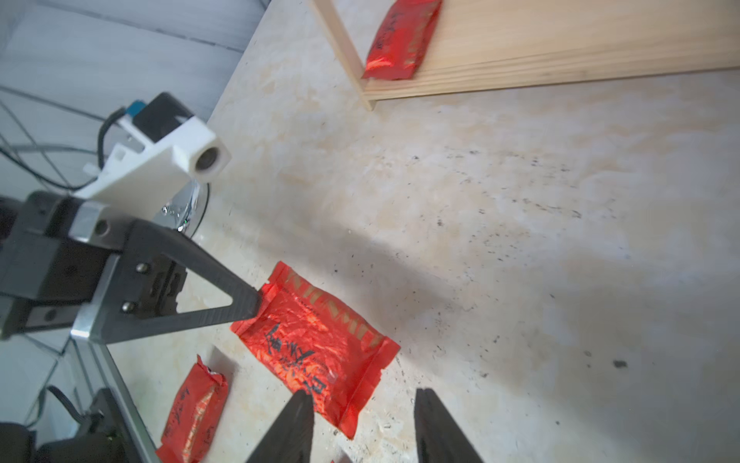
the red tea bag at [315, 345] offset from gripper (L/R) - left by 3 cm
